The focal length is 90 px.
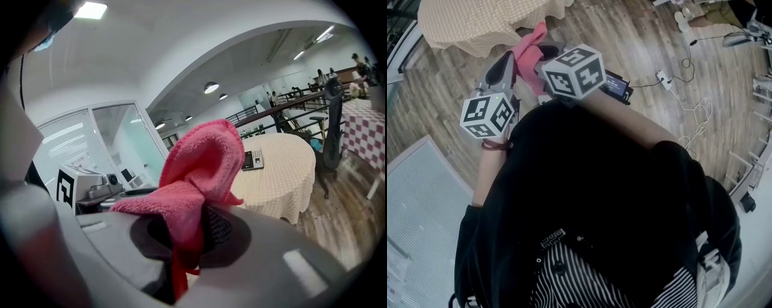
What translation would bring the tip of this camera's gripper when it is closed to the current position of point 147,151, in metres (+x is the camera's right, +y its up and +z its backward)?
(-1.054, 0.091, -1.889)

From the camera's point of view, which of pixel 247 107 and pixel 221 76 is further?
pixel 247 107

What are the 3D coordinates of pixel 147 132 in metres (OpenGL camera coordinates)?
(-1.065, 0.477, -1.978)

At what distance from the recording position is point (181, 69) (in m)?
1.317

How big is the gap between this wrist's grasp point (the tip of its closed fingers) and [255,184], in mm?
584

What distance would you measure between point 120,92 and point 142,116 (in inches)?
31.74

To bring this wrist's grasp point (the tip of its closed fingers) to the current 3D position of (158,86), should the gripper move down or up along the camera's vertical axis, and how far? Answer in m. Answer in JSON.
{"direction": "up", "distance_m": 1.513}

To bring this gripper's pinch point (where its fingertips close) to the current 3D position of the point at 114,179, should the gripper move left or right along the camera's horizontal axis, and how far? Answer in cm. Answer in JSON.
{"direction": "left", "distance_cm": 13.5}

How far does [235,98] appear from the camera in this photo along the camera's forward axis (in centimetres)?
630.3

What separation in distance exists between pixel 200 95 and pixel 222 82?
1.783m

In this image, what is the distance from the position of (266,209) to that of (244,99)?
8.378m

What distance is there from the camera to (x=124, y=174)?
1.396 metres

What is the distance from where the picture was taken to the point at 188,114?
7191 mm

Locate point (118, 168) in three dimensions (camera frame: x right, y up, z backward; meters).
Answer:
(-1.231, -0.262, -1.250)

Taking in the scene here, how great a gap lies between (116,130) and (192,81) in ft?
15.311

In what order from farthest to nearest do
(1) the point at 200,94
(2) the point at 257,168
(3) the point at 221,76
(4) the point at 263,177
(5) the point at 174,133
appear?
(5) the point at 174,133
(1) the point at 200,94
(3) the point at 221,76
(2) the point at 257,168
(4) the point at 263,177

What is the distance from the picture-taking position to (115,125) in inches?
56.11

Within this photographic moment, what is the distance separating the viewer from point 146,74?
169.8cm

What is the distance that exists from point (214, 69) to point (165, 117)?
406.0 cm

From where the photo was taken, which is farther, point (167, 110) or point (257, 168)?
point (167, 110)

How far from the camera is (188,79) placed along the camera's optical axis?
400.6 centimetres

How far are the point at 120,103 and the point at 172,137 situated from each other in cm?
576.1

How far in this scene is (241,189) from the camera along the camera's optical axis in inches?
20.92

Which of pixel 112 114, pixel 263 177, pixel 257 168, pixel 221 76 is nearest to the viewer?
pixel 263 177

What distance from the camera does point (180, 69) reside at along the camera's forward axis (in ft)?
4.336

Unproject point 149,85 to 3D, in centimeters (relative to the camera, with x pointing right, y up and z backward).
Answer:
(-104.2, 162.5, -175.4)

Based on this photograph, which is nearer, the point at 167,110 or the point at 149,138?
the point at 149,138
